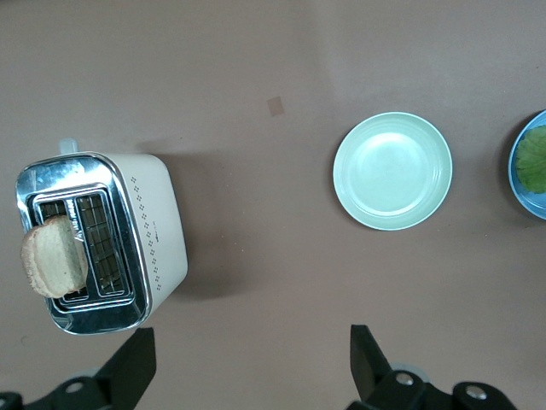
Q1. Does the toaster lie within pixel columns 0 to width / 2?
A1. yes

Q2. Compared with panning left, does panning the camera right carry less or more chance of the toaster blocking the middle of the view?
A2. less

